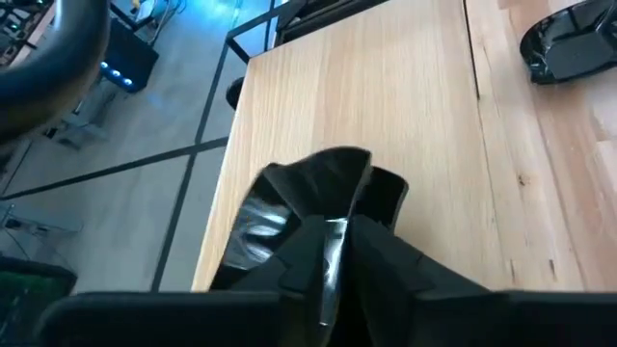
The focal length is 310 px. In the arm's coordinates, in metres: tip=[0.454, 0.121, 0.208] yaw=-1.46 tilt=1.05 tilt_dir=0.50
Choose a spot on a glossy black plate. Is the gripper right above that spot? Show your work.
Glossy black plate: pixel (308, 188)
Going straight down, the gripper lands at: (339, 231)
Gap right in the image: about -0.014 m
Gap up in the image: about 0.024 m
Image right, in the arm's axes = (cos(yaw), sin(yaw)) = (cos(-1.46), sin(-1.46)) = (0.111, -0.994)
Image up, in the arm's axes = (-sin(yaw), cos(yaw)) = (0.994, 0.111)
Move = gap right * image right + gap up * image up = -0.014 * (0.111, -0.994) + 0.024 * (0.994, 0.111) = (0.022, 0.017) m
Target = tip + move = (0.454, 0.121) + (0.022, 0.017) = (0.476, 0.138) m
Length of the move = sqrt(0.022^2 + 0.017^2) = 0.028 m
Lined up (within 0.02 m)? 0.028 >= 0.02, so no
